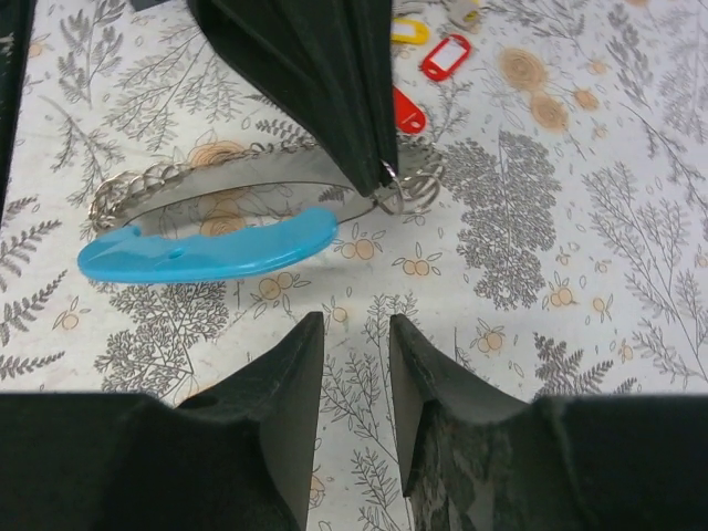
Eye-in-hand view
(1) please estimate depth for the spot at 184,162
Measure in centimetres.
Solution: About 25.6 centimetres
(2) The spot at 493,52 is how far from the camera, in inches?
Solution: About 12.9 inches
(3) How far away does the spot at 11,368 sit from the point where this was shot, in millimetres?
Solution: About 208 millimetres
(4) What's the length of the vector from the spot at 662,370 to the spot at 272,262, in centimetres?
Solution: About 26.5 centimetres
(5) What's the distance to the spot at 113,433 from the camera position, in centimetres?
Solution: About 3.3 centimetres
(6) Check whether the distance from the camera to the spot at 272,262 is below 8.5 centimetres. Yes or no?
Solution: No
